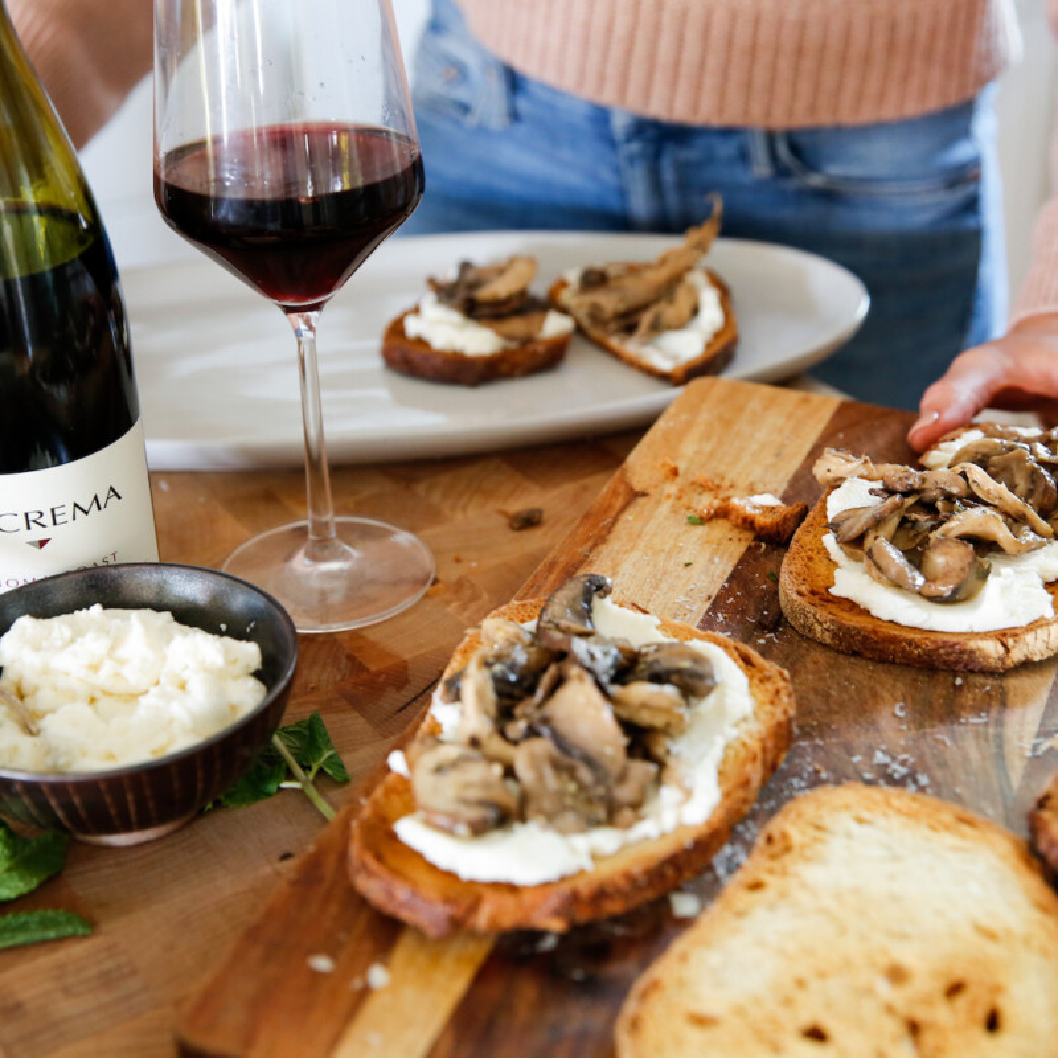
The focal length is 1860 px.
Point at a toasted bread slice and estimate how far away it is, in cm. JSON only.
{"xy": [607, 873], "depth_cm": 48.1}
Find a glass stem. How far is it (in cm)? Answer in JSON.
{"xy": [314, 439], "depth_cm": 64.9}
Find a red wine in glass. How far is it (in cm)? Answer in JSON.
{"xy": [279, 209], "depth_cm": 57.1}
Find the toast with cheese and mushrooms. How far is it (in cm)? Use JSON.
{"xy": [568, 769], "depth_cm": 48.9}
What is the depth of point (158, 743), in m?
0.512
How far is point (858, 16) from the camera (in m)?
0.880
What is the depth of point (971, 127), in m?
0.959
